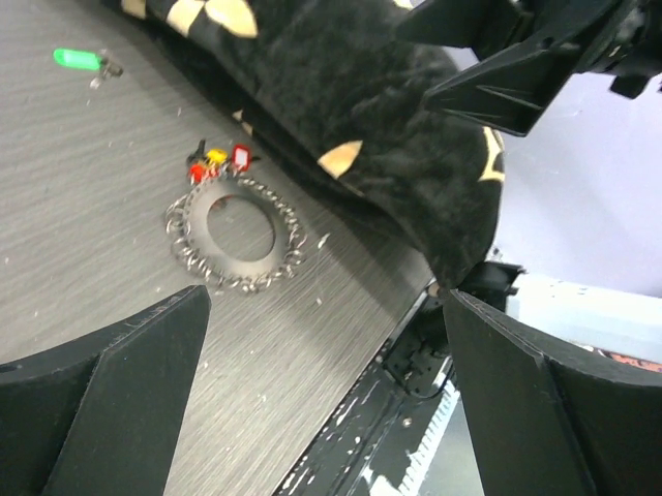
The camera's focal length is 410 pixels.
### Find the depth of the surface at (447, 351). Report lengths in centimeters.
Depth: 53.6 cm.

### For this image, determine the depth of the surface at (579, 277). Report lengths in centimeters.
About 73.1 cm.

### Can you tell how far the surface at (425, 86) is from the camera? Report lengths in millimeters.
467 mm from the camera.

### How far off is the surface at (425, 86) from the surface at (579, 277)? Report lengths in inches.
Roughly 19.5 in.

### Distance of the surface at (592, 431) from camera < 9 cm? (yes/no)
yes

